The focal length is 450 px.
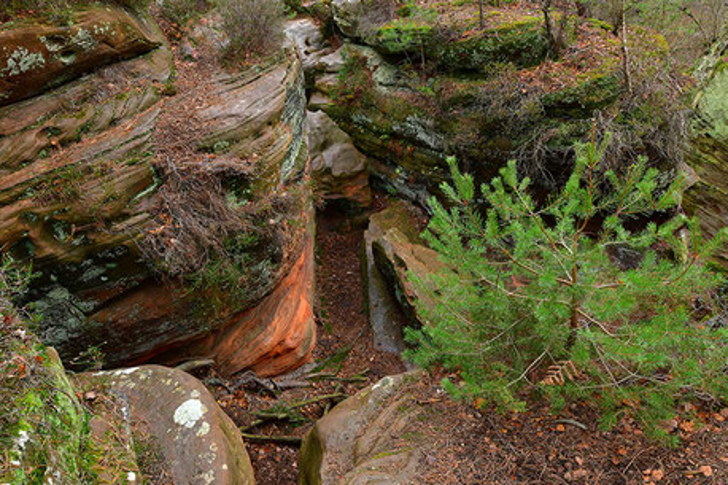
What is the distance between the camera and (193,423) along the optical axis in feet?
16.4

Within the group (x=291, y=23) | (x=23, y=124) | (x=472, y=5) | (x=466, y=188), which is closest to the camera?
(x=466, y=188)

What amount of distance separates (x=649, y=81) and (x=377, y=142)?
6095 mm

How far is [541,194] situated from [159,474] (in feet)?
27.0

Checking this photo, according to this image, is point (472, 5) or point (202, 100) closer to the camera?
point (202, 100)

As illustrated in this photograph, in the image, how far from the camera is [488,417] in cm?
473

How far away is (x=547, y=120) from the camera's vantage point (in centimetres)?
881

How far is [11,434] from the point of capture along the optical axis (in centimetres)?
277

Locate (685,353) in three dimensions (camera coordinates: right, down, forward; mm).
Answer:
(2656, 920, 3764)

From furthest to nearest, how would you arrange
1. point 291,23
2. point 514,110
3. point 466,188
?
point 291,23 → point 514,110 → point 466,188

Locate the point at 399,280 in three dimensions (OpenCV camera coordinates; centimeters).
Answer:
(78, 84, 987)

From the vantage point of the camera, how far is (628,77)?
806 cm

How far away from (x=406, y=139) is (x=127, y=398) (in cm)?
868

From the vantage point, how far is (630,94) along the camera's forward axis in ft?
27.6

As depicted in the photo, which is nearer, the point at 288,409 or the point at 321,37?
the point at 288,409

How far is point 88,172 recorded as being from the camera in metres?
6.10

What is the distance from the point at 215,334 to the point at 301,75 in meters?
6.12

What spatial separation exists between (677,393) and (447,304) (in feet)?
7.05

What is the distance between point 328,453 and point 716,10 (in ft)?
50.0

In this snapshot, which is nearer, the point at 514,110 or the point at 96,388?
the point at 96,388

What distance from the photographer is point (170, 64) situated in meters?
8.44

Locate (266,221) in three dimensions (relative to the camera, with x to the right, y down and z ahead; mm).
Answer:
(-1626, -342, 7353)

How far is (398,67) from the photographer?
11563 millimetres
